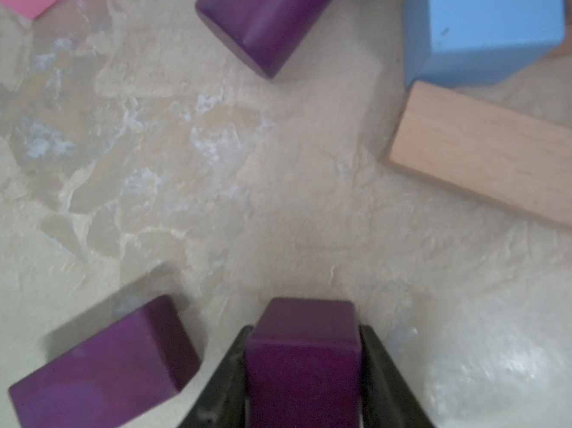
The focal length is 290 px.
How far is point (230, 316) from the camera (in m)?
0.107
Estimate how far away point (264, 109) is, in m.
0.107
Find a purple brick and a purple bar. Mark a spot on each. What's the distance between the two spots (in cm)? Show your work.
Purple brick: pixel (135, 363), depth ≈ 9.5 cm
Purple bar: pixel (264, 0), depth ≈ 8.0 cm
Difference in the image plane ≈ 11.1 cm
Depth difference = 9.5 - 8.0 = 1.5 cm
Distance = √(difference in the image plane² + depth difference²) = √(11.1² + 1.5²) = 11.2 cm
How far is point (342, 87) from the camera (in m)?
0.104
